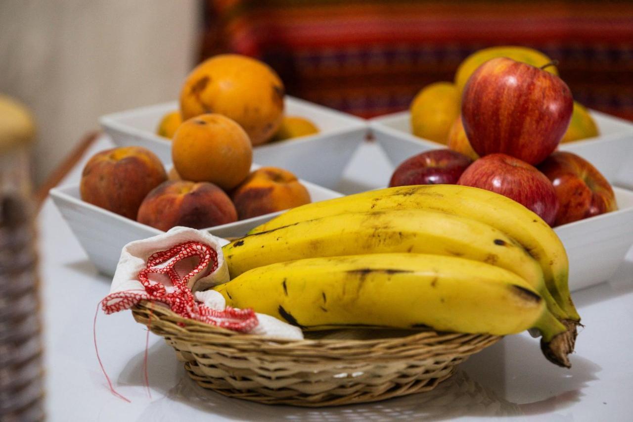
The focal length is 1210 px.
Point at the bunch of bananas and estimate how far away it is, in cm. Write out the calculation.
Position in the image: (411, 266)
Opposite edges: (226, 256), (565, 273)
Span in the image = sqrt((565 - 226)**2 + (273 - 256)**2) = 339 px
Real span ~ 18.9 cm
Depth = focal length * real span / span in the image = 1210 * 18.9 / 339 = 67.5 cm
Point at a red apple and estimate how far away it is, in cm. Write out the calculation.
Position in the image: (516, 110)
Opposite edges: (463, 95), (567, 124)
Span in the image = sqrt((567 - 463)**2 + (124 - 95)**2) = 108 px
Real span ~ 7.7 cm
Depth = focal length * real span / span in the image = 1210 * 7.7 / 108 = 86.3 cm
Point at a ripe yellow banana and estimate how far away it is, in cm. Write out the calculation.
Position in the image: (399, 297)
Opposite edges: (216, 286), (563, 327)
Span in the image = sqrt((563 - 216)**2 + (327 - 286)**2) = 349 px
Real span ~ 18.8 cm
Depth = focal length * real span / span in the image = 1210 * 18.8 / 349 = 65.2 cm
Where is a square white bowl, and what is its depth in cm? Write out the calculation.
Position in the image: (124, 229)
Opposite edges: (71, 229), (339, 196)
Span in the image = sqrt((339 - 71)**2 + (229 - 196)**2) = 270 px
Real span ~ 19.0 cm
Depth = focal length * real span / span in the image = 1210 * 19.0 / 270 = 85.1 cm
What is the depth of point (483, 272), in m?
0.640
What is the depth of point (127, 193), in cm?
84.2
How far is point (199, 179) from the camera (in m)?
0.855
